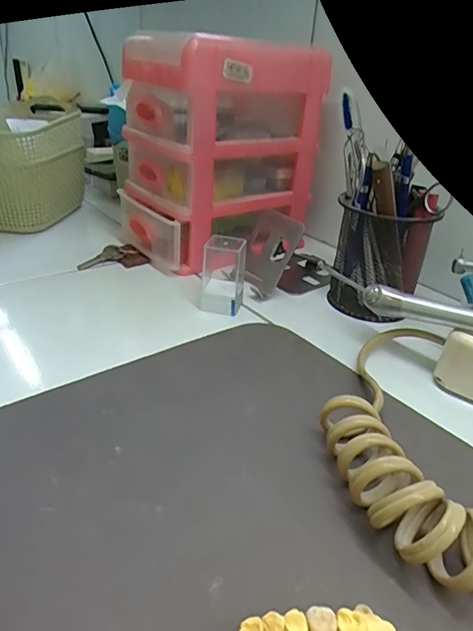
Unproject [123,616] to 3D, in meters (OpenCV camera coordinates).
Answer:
(-0.047, 0.126, 0.196)

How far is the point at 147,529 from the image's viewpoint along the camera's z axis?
9.12 inches

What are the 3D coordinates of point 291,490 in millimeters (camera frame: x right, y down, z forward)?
(30, 96, 256)

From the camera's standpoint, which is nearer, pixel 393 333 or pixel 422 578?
pixel 422 578

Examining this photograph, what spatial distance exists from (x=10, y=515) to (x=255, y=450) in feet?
0.435

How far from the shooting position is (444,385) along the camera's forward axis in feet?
1.115

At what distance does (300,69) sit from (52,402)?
1.207 ft

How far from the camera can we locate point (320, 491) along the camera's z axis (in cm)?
25.6

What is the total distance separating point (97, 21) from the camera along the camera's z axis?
837mm

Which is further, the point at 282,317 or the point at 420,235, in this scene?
the point at 282,317

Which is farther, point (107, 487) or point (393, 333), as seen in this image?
point (393, 333)

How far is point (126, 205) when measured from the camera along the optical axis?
20.49 inches

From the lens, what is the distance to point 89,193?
0.706 meters

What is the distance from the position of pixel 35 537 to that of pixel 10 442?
0.066 m

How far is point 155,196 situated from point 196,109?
0.100 meters

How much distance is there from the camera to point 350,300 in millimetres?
430

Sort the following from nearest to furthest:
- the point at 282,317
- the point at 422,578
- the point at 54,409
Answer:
the point at 422,578, the point at 54,409, the point at 282,317

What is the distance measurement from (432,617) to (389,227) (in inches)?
10.73

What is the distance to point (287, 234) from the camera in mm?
451

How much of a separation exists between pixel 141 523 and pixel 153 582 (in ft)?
0.101

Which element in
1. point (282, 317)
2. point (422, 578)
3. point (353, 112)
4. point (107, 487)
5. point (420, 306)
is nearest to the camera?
point (422, 578)

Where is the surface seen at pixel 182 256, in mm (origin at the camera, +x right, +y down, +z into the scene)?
(-55, -60, 473)

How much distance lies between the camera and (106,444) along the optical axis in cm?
26.8
